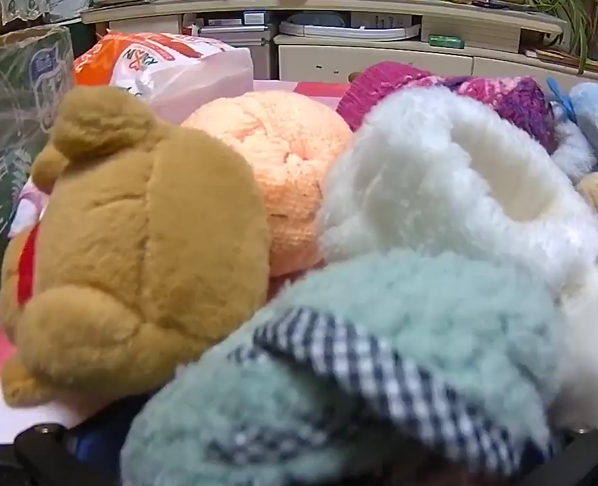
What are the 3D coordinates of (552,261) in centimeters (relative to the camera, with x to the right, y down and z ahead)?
(6.2, 0.4, 10.8)

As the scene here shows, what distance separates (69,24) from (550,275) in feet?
5.324

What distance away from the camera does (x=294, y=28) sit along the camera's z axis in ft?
4.140

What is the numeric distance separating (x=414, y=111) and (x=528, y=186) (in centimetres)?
4.0

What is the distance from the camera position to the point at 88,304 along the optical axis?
9.6 centimetres

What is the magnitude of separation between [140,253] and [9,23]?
1.654 meters

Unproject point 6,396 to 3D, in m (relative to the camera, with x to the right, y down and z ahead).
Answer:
(-0.081, 0.040, 0.112)

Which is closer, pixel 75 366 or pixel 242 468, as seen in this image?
pixel 242 468

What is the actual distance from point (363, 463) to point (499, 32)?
138.0 cm

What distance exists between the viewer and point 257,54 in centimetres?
126.9

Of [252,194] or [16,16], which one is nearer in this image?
[252,194]

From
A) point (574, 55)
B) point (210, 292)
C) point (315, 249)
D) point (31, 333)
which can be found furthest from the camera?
point (574, 55)

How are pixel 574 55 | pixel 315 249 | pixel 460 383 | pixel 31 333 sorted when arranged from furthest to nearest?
pixel 574 55 > pixel 315 249 > pixel 31 333 > pixel 460 383

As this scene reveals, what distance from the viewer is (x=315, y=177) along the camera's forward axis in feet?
0.537

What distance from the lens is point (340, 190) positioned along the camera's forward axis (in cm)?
12.7

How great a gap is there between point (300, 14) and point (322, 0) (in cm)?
10.1

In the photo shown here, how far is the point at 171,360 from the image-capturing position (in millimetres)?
105

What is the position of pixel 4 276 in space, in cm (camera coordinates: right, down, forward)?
(-9.1, 0.9, 13.2)

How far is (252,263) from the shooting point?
4.76 inches

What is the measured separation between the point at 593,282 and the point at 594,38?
144.7 cm

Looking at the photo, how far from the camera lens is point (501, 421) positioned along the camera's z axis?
0.058 m

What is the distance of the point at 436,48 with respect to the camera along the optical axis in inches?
47.47

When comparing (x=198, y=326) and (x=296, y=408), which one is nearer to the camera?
(x=296, y=408)
